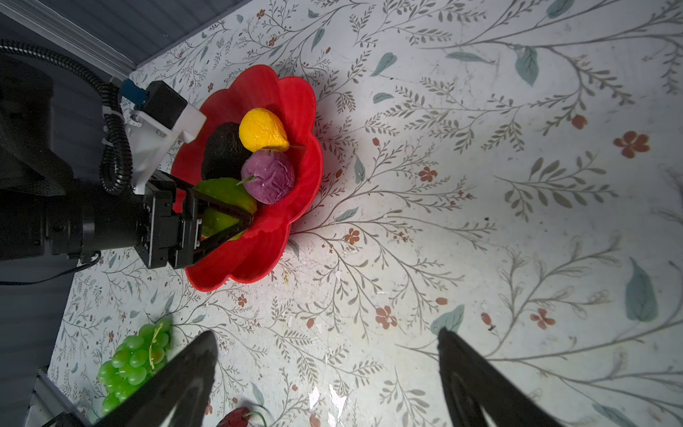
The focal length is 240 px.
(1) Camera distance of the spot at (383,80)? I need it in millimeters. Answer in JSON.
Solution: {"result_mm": 263}
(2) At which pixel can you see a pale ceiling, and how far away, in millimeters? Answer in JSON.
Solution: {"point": null, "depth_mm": null}
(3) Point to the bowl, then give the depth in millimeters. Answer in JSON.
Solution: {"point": [295, 96], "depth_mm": 271}
